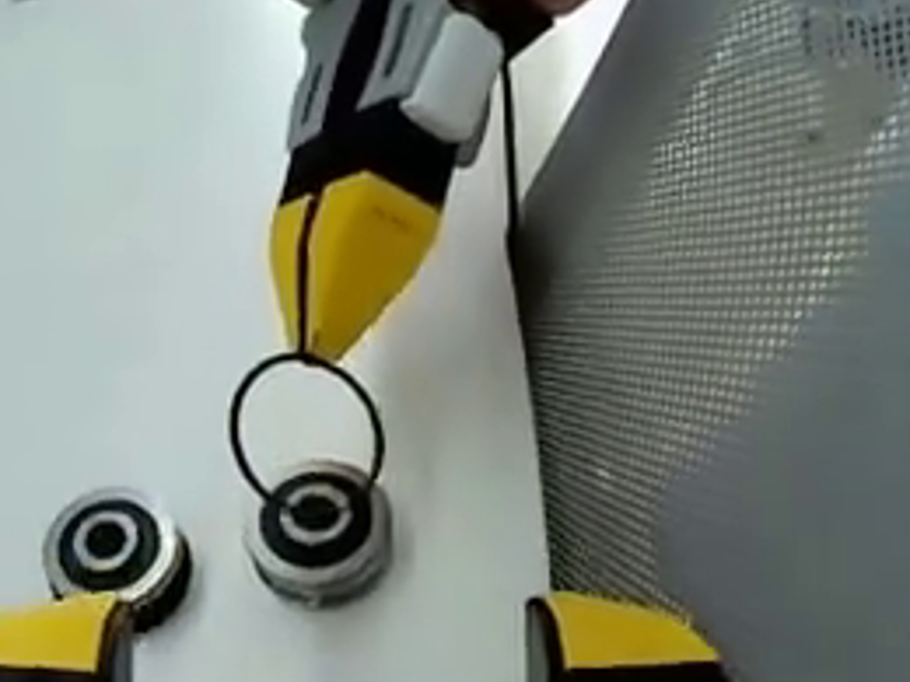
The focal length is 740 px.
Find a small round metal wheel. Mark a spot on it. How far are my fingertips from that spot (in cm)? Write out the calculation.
Where the fingertips would meet: pixel (375, 612), depth ≈ 11.6 cm
Small round metal wheel: pixel (320, 536), depth ≈ 19.2 cm
Forward = object depth - fingertip depth = 19.2 - 11.6 = 7.6 cm
Right of the fingertips ≈ -1.3 cm
Down from the fingertips ≈ 1.5 cm
Total distance = √(forward² + right² + down²) = √(7.6² + (-1.3)² + 1.5²) = 7.9 cm
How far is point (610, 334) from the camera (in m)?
0.248
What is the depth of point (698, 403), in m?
0.202
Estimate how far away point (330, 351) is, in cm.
19.2
